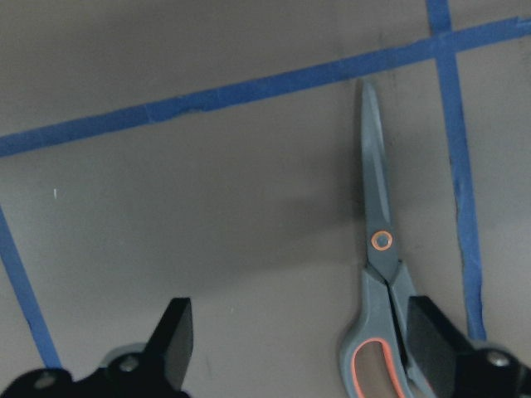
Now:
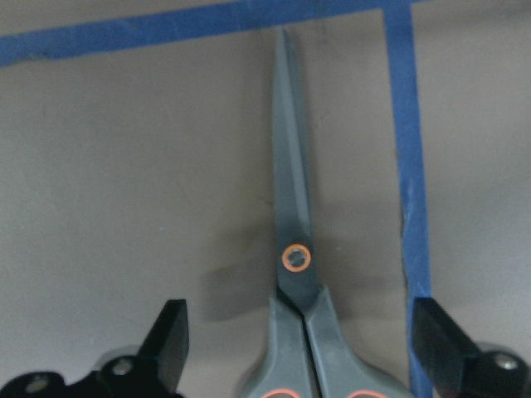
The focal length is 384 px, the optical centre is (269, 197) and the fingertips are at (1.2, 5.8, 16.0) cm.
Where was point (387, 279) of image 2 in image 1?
[448, 253]
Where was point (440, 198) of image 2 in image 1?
[484, 191]
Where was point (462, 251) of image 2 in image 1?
[504, 229]
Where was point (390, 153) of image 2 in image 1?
[445, 160]
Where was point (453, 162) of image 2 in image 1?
[492, 164]
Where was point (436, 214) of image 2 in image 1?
[482, 202]
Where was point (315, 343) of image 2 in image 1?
[397, 302]
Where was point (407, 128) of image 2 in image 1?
[457, 141]
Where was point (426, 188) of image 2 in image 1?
[473, 184]
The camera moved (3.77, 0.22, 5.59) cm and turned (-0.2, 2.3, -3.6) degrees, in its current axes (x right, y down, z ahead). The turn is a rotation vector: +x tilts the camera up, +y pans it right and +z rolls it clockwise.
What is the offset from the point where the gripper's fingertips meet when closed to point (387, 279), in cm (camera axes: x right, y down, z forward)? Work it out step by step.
In image 1: (448, 253)
Lens distortion: small
Without the rotation = (448, 253) rotated by (0.2, -2.3, 3.6) degrees = (426, 261)
Shift in x = 426 − 387 = 39 px
Pixels from centre = 426 − 269 = 157 px
Depth = (focal length × move right − pixels from centre × move ahead) ÷ shift = (384 × 3.77 − 157 × 5.59) ÷ 39 = (1447.68 − 877.63) ÷ 39 = 570.05 ÷ 39 = 14.6 cm
Right of the camera = (x − centre x) × depth ÷ focal length = (387 − 269) × 14.6 ÷ 384 = 4.5 cm
Down from the camera = (y − centre y) × depth ÷ focal length = (279 − 197) × 14.6 ÷ 384 = 3.1 cm
Offset = (right, down, depth) − fingertips = (4.5, 3.1, 14.6) − (1.2, 5.8, 16.0) = (3.3, -2.7, -1.4) cm
If I closed now, would that point be between the fingertips? no
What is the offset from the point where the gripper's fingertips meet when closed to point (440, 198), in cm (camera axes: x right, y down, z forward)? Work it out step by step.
In image 1: (484, 191)
Lens distortion: small
Without the rotation = (484, 191) rotated by (0.2, -2.3, 3.6) degrees = (464, 203)
Shift in x = 464 − 440 = 24 px
Pixels from centre = 464 − 269 = 195 px
Depth = (focal length × move right − pixels from centre × move ahead) ÷ shift = (384 × 3.77 − 195 × 5.59) ÷ 24 = (1447.68 − 1090.05) ÷ 24 = 357.63 ÷ 24 = 14.9 cm
Right of the camera = (x − centre x) × depth ÷ focal length = (440 − 269) × 14.9 ÷ 384 = 6.6 cm
Down from the camera = (y − centre y) × depth ÷ focal length = (198 − 197) × 14.9 ÷ 384 = 0.0 cm
Offset = (right, down, depth) − fingertips = (6.6, 0.0, 14.9) − (1.2, 5.8, 16.0) = (5.4, -5.8, -1.1) cm
If I closed now, would that point be between the fingertips? no
